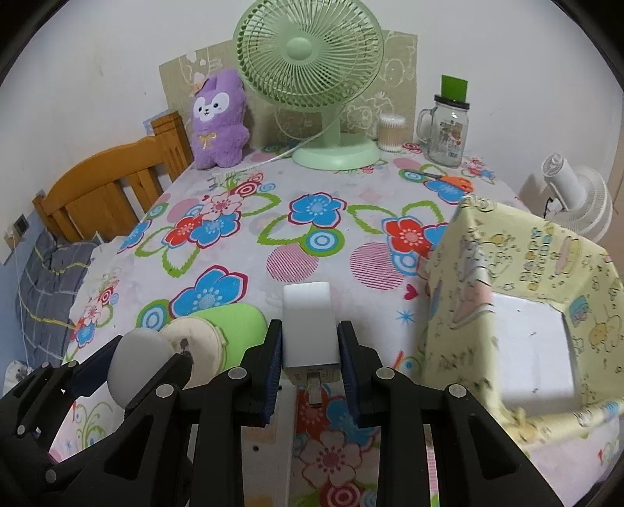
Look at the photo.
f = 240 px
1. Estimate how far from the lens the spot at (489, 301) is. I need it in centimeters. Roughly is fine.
Approx. 8cm.
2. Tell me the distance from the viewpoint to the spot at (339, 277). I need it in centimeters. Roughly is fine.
Approx. 23cm.
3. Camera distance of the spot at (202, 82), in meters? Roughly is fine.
Approx. 0.39m.
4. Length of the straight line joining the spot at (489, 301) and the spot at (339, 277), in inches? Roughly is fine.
Approx. 6in.
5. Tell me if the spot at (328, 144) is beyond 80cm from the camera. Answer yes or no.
No.
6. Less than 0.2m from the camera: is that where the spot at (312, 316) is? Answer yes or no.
Yes.
